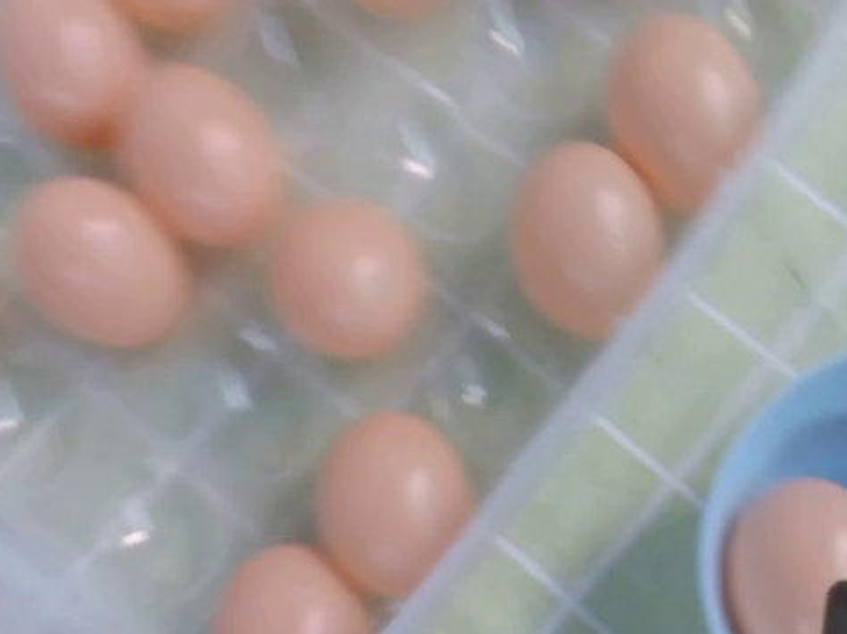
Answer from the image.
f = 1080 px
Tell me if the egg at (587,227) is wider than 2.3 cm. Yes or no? yes
